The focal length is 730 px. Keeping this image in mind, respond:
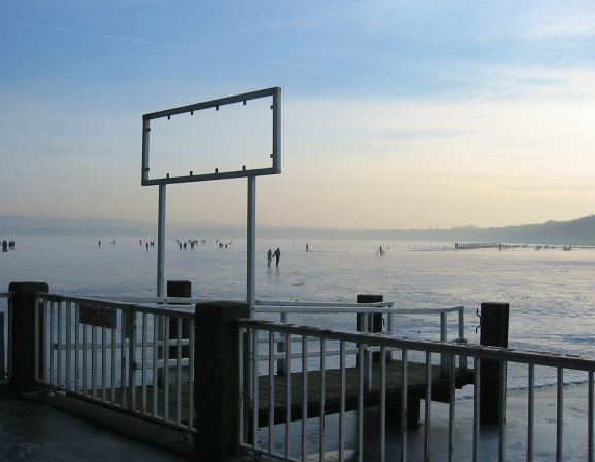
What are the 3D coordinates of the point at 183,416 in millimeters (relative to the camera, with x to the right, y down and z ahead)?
(-1076, 1750, 6858)

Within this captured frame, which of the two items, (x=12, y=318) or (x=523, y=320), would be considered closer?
(x=12, y=318)

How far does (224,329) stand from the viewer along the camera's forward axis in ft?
18.2

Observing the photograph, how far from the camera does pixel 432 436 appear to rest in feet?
33.4

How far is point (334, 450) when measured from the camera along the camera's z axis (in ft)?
30.1

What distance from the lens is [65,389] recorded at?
7.56 metres

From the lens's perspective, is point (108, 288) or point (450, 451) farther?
point (108, 288)

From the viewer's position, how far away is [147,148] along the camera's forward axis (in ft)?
28.0

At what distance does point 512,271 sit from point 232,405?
2297 inches

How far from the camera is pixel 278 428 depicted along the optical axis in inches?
397

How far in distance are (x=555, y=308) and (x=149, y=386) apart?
22.3 meters

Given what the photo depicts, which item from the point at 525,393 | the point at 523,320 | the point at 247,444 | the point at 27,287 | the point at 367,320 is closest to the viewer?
the point at 247,444

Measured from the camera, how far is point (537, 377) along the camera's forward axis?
14374 millimetres

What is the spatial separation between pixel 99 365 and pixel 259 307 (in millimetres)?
6545

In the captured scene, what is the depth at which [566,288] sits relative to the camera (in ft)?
132

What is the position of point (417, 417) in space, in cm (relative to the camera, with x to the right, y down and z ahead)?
(184, 286, 1114)

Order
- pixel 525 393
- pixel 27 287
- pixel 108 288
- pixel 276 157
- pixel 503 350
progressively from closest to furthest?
pixel 503 350, pixel 276 157, pixel 27 287, pixel 525 393, pixel 108 288

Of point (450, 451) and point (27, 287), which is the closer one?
point (450, 451)

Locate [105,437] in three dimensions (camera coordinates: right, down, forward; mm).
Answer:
(-1635, 1759, 6205)

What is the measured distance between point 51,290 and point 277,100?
80.7 ft

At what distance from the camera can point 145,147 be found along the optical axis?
853 cm

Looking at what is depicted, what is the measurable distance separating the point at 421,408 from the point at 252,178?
6.90m

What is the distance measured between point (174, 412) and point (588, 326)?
61.1 ft
